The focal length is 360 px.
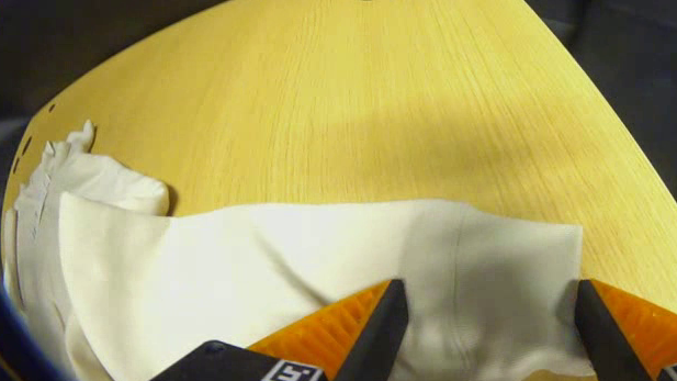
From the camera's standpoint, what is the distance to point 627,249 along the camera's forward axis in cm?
12.0

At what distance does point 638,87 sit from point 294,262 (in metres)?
0.498

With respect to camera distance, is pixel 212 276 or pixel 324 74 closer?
pixel 212 276

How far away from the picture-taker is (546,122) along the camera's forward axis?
174 millimetres

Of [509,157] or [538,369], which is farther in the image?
[509,157]

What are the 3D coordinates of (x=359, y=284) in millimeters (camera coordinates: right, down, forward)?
(7, 51, 164)

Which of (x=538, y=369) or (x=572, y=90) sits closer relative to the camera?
(x=538, y=369)

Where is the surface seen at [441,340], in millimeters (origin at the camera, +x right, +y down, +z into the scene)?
(38, 75, 137)

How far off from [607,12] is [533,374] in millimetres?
504

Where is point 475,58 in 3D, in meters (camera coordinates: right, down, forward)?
(0.095, -0.108, 0.223)

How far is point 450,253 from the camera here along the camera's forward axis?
15.4 cm

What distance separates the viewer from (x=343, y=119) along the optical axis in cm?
23.1

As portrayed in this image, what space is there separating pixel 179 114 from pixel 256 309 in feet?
0.755

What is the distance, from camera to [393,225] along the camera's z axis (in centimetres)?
17.4

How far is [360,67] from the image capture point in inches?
10.14

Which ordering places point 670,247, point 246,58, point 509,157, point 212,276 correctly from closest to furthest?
point 670,247 < point 509,157 < point 212,276 < point 246,58

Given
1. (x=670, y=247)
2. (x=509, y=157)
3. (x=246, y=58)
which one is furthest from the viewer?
(x=246, y=58)

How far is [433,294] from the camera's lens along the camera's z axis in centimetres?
14.8

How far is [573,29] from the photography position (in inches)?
15.44

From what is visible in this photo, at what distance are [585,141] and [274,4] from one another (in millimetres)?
405

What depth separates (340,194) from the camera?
0.650 feet

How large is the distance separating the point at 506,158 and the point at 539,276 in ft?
0.250

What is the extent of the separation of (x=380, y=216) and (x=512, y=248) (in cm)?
6.8
